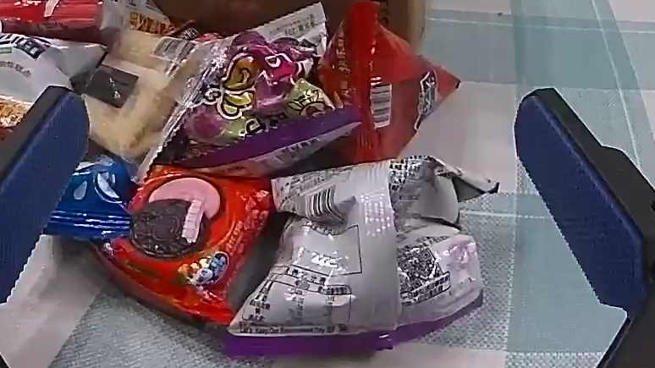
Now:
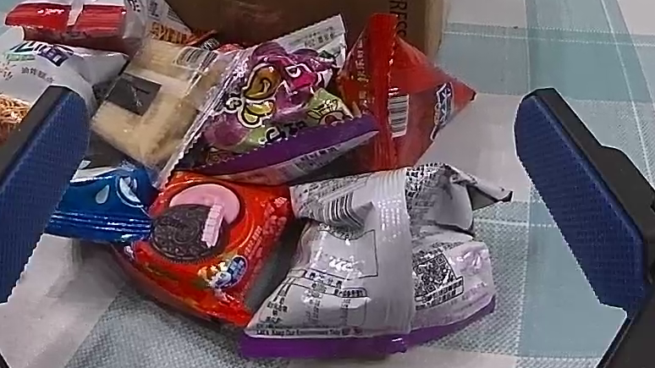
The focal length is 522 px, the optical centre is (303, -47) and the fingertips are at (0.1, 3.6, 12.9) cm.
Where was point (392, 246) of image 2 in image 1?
[376, 241]
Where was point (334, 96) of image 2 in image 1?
[315, 86]
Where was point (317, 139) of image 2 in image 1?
[298, 130]
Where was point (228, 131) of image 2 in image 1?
[207, 123]
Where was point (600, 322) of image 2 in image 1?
[592, 318]
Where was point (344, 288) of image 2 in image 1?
[327, 285]
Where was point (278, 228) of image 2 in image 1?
[260, 223]
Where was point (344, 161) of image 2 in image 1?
[326, 153]
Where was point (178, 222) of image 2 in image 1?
[158, 218]
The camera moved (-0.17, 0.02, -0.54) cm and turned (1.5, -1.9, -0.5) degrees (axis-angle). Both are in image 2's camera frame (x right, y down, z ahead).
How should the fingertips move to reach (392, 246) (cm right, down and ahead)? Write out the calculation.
In image 1: (376, 241)
Lens distortion: too large to triangulate
Estimated depth: about 13.5 cm
Right of the camera: about 2.6 cm
Down from the camera: about 8.7 cm
Offset = (right, down, depth) - fingertips = (2.6, 8.7, 13.5) - (0.1, 3.6, 12.9) = (2.5, 5.1, 0.6) cm
Would closing now pinch that exact spot? no
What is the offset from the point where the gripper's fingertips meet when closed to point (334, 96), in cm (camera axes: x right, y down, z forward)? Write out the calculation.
In image 1: (315, 86)
Lens distortion: small
With the camera's turn undone = (315, 86) rotated by (-1.5, 1.9, 0.5) degrees = (331, 101)
Parallax in y = 101 - 96 = 5 px, too small to triangulate
Estimated depth: about 19.9 cm
Right of the camera = (x - centre x) * depth / focal length = (334 - 303) * 19.9 / 522 = 1.2 cm
Down from the camera = (y - centre y) * depth / focal length = (96 - (-47)) * 19.9 / 522 = 5.5 cm
Offset = (right, down, depth) - fingertips = (1.2, 5.5, 19.9) - (0.1, 3.6, 12.9) = (1.1, 1.9, 7.0) cm
Would closing now pinch that exact spot? no
